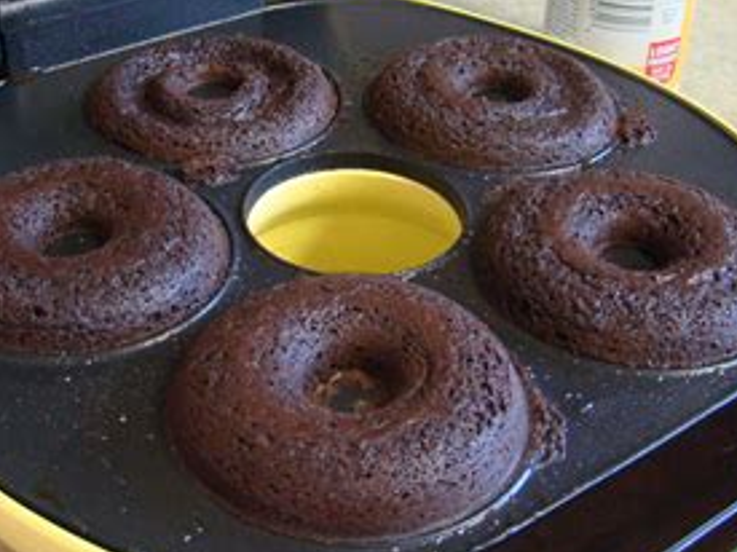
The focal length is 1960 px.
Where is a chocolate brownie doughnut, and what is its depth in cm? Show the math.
Location: (355, 411)
Opposite edges: (170, 397), (558, 422)
Span in the image = sqrt((558 - 170)^2 + (422 - 397)^2) = 389 px
Physical span ≈ 8.6 cm
Distance from the camera = focal length * physical span / span in the image = 1960 * 8.6 / 389 = 43.3 cm
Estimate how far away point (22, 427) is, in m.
0.438
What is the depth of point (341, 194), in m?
0.539
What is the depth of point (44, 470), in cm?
42.8
